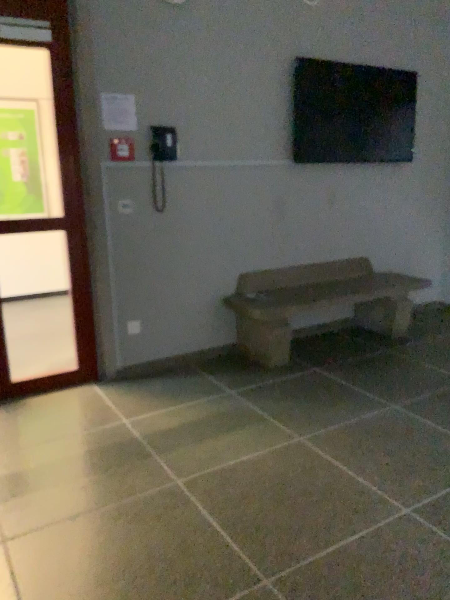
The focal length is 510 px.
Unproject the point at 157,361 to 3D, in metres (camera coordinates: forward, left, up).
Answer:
(3.59, 0.48, -0.48)

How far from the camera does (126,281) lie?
3375 mm

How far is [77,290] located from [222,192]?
4.03ft

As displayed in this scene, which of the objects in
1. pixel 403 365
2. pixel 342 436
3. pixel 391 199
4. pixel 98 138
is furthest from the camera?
pixel 391 199

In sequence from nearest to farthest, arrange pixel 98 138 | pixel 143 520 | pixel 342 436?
pixel 143 520, pixel 342 436, pixel 98 138

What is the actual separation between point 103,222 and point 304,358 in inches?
67.7

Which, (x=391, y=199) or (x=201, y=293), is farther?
(x=391, y=199)

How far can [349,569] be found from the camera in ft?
5.69

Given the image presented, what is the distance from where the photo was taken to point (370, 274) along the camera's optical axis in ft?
14.3

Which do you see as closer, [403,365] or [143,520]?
[143,520]

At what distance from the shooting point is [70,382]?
10.9 ft

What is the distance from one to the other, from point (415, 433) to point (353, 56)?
9.60 ft

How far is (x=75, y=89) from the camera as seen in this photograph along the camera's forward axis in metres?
3.03

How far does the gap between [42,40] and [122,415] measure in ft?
7.15

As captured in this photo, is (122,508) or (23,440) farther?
(23,440)

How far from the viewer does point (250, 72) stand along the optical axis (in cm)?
355

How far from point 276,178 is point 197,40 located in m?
1.10

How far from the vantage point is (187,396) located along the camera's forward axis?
3.13 meters

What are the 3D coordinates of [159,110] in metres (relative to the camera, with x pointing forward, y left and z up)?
(3.27, 0.42, 1.19)

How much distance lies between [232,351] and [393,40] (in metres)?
2.88

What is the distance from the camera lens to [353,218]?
4293 millimetres

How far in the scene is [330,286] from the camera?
3941mm

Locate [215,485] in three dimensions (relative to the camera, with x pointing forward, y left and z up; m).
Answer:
(2.21, 0.04, -0.84)
